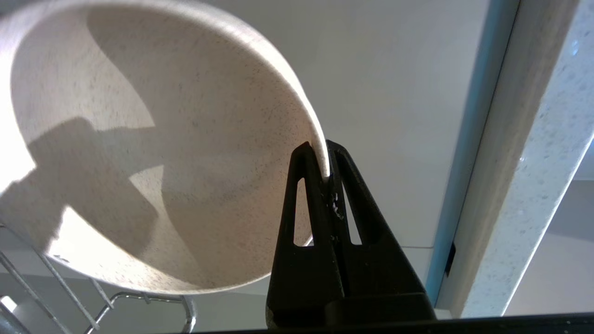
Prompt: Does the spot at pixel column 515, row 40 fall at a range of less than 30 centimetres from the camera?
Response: yes

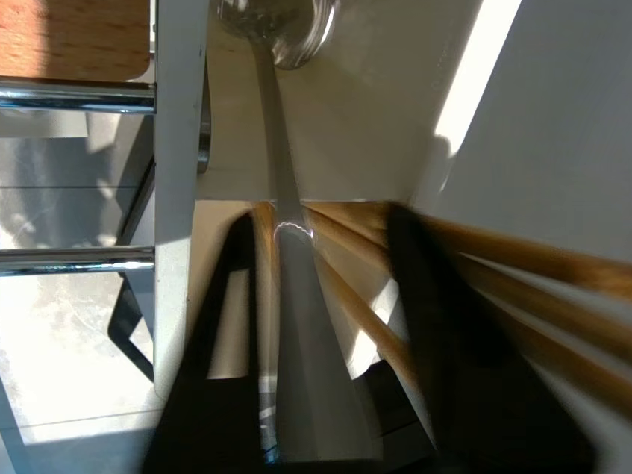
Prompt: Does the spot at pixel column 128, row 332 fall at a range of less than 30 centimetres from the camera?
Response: no

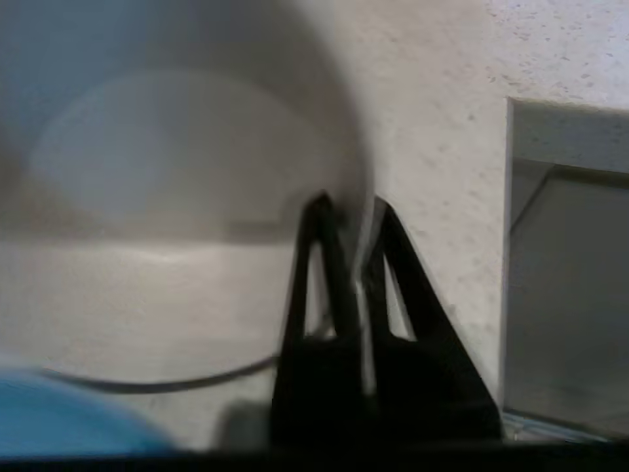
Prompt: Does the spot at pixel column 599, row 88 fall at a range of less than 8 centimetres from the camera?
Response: no

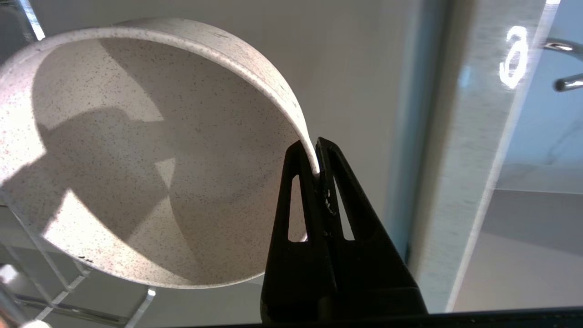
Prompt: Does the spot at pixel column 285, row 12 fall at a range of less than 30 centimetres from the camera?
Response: yes

